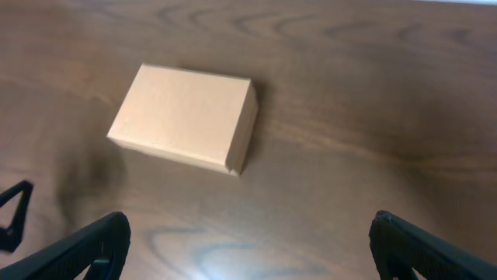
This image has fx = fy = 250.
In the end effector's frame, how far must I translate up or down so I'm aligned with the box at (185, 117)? Move the gripper 56 mm down.
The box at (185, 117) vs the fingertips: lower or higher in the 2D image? In the 2D image, the box at (185, 117) appears higher than the fingertips.
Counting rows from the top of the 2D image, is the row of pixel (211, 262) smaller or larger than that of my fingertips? The row number is larger for pixel (211, 262).
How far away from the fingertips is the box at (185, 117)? I estimate 301 mm.
